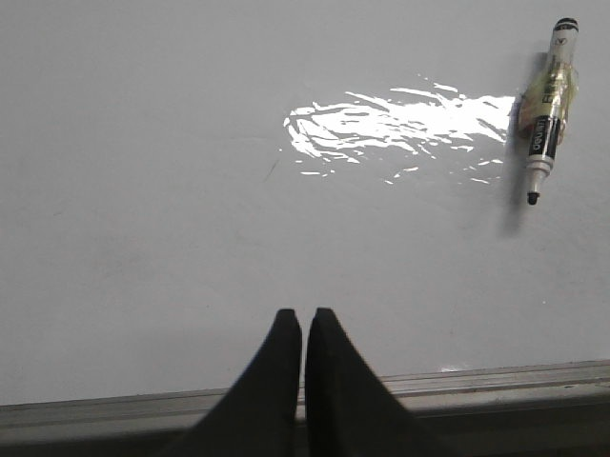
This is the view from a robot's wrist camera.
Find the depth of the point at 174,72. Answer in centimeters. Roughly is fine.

Around 31cm

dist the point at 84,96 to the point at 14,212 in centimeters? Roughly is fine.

Around 8cm

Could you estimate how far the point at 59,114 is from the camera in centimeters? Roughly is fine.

Around 29cm

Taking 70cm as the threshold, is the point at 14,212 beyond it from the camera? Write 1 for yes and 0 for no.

0

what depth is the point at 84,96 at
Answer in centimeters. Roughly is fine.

Around 30cm

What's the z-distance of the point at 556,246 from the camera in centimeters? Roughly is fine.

Around 29cm

